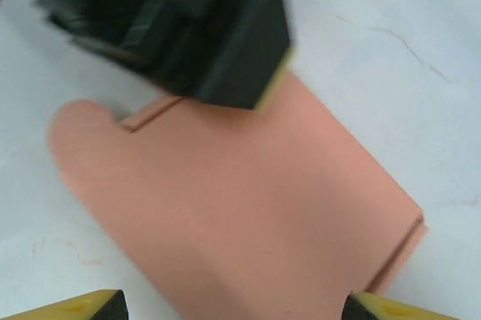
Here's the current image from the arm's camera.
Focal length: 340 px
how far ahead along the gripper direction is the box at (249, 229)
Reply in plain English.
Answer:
The box is 6.7 centimetres ahead.
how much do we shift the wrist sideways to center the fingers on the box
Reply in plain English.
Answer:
Probably 0.7 centimetres to the right.
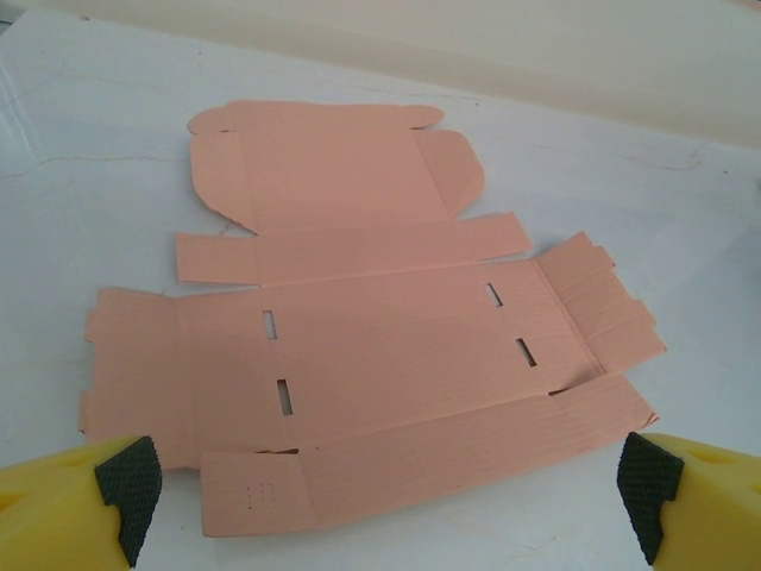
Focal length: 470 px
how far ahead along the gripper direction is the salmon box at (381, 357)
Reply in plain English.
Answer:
The salmon box at (381, 357) is 15.0 centimetres ahead.
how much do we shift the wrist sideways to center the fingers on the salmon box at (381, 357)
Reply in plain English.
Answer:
Probably 0.3 centimetres to the left.
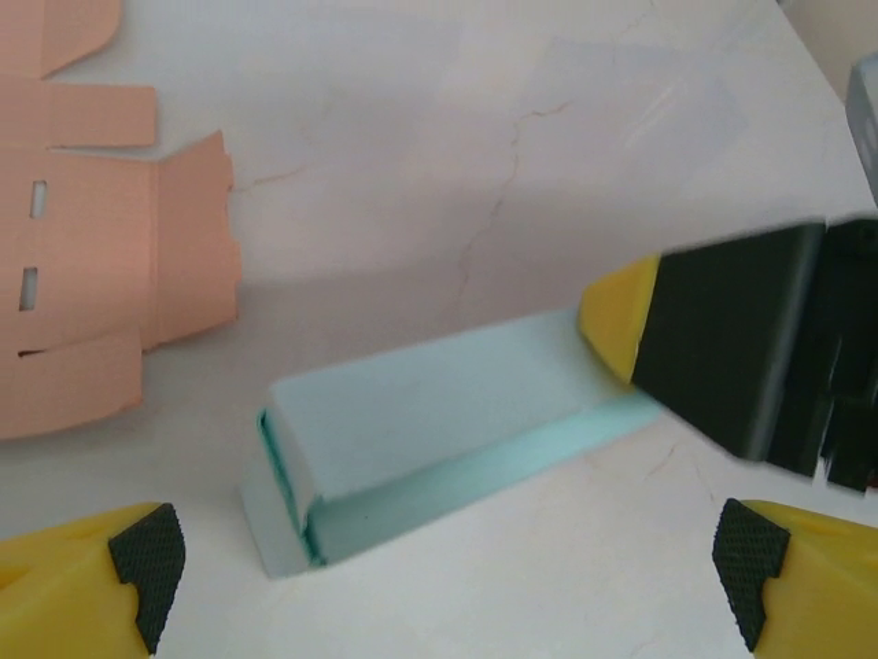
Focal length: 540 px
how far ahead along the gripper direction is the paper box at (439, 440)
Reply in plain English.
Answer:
The paper box at (439, 440) is 4.0 centimetres ahead.
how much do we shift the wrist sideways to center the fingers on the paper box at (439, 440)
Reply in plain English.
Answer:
Probably 0.2 centimetres to the left.
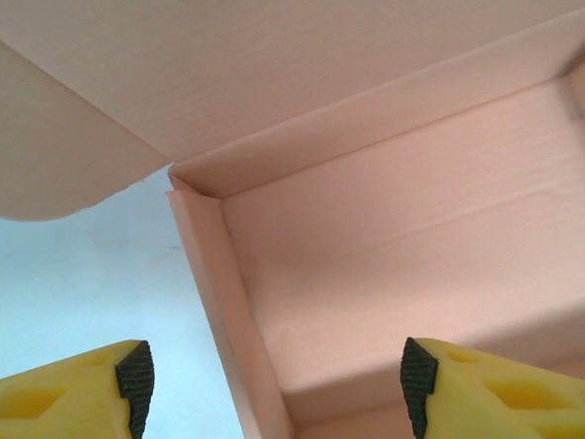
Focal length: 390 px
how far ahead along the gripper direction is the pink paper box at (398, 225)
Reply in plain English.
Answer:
The pink paper box at (398, 225) is 6.8 centimetres ahead.
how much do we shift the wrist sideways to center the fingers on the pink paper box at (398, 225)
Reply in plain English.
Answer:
Probably 4.9 centimetres to the right.
